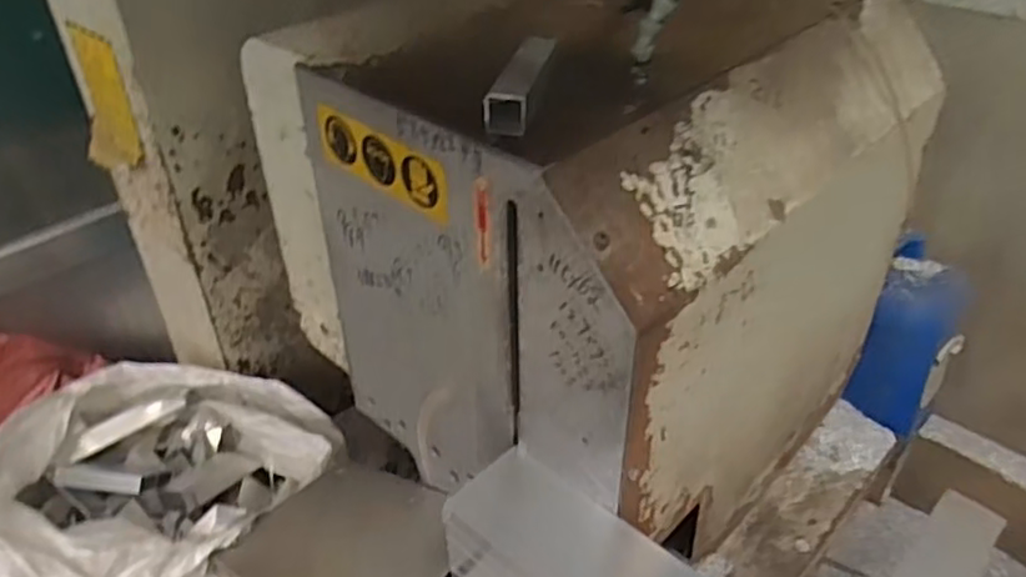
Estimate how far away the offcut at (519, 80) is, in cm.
53.5
